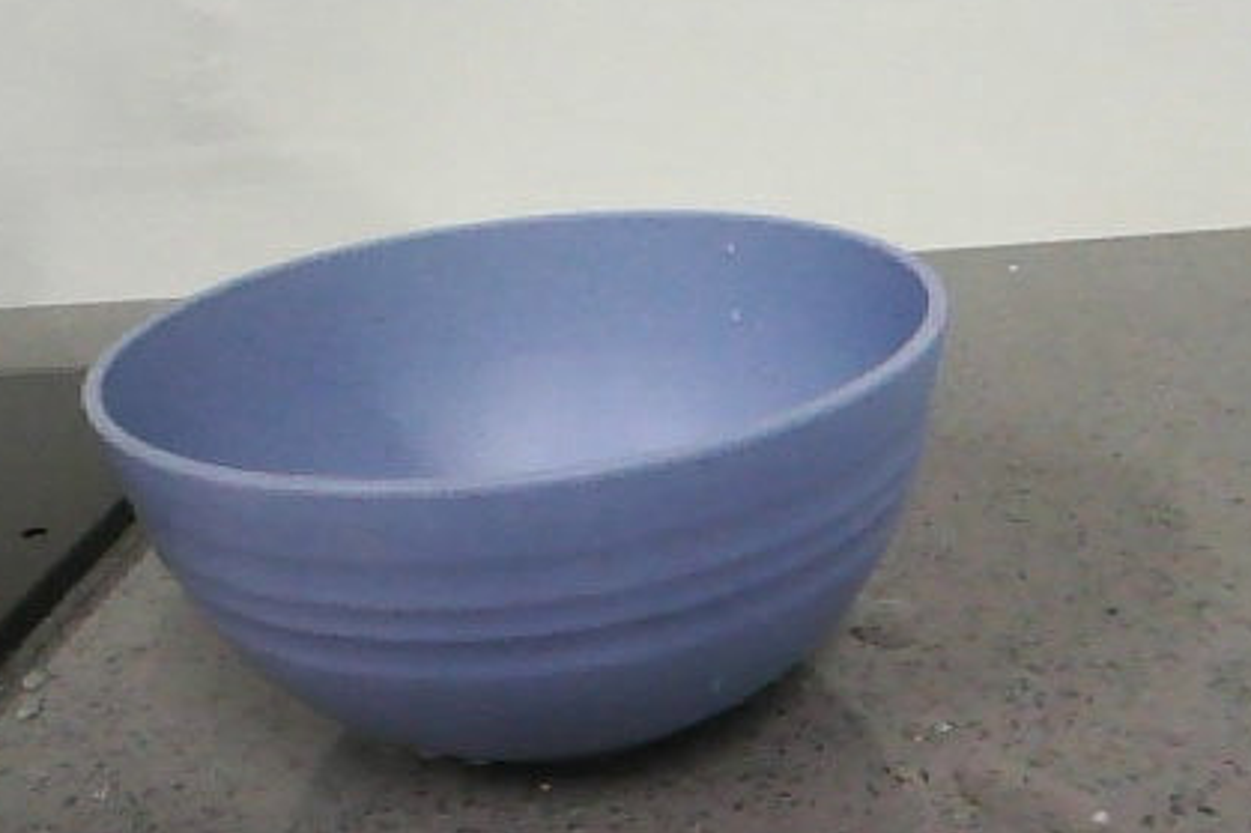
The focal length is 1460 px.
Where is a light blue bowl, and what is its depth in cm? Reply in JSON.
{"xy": [526, 488], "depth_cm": 19.7}
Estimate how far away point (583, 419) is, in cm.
33.5
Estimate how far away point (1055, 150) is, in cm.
53.9
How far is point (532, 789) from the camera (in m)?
0.26
